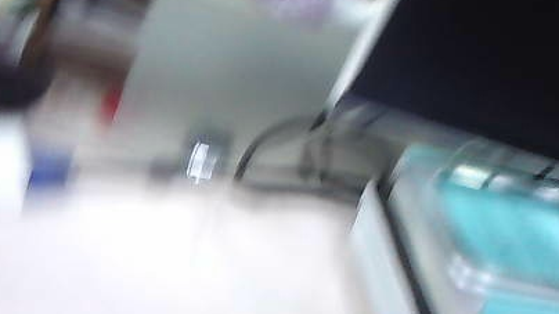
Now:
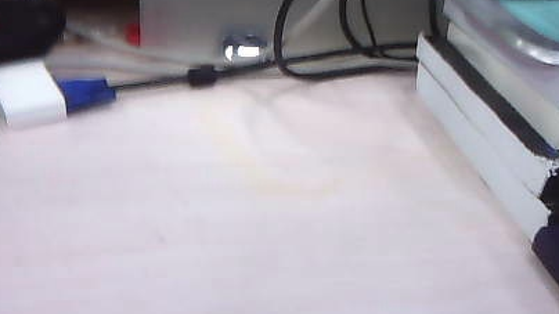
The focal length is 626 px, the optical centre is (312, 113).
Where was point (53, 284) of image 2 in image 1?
out of view
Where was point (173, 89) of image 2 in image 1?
[132, 177]
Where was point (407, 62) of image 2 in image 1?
[351, 195]
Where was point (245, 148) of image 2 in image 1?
[184, 264]
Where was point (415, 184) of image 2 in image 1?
out of view
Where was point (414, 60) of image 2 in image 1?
[358, 195]
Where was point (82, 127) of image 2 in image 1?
[39, 205]
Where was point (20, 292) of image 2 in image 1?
out of view
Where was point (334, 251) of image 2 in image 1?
out of view
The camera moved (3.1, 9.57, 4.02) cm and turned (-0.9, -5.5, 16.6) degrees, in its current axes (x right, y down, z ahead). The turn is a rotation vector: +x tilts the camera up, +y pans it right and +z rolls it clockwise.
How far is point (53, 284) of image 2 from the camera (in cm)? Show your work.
In image 1: out of view, so can't triangulate
Estimated depth: about 30.7 cm
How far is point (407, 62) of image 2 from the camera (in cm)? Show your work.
In image 1: (351, 195)
Lens distortion: small
Corrected for the turn = (351, 195) rotated by (0.9, 5.5, -16.6) degrees = (432, 163)
Disparity in y = 163 - 62 = 101 px
Pixels from centre = 163 - 113 = 50 px
Depth = (focal length * move down - pixels from centre * move ahead) / disparity = (626 * 9.57 - 50 * 4.02) / 101 = (5990.82 - 201) / 101 = 5789.82 / 101 = 57.3 cm
